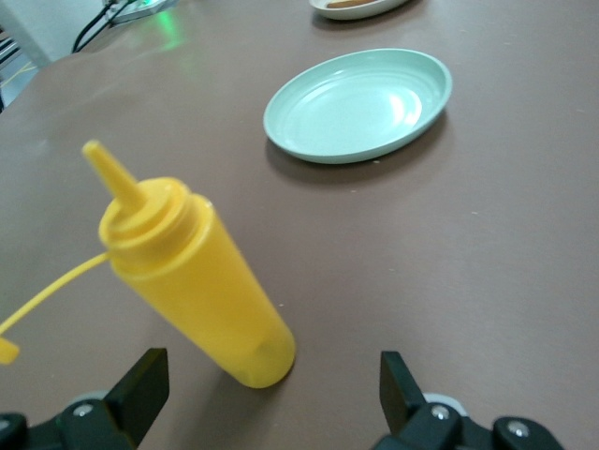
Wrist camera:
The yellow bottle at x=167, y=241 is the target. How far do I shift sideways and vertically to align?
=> Move 1.5 inches to the left and 2.3 inches up to align with the yellow bottle.
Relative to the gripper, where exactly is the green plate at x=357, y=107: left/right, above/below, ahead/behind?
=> Should be 3.0 inches to the right, 6.5 inches up and 10.4 inches forward.
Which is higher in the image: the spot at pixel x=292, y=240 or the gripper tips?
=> The spot at pixel x=292, y=240 is higher in the image.
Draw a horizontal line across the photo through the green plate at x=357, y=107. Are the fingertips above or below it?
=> The fingertips appear below the green plate at x=357, y=107 in the photo.
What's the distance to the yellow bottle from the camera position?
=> It's roughly 5.2 inches from the lens.
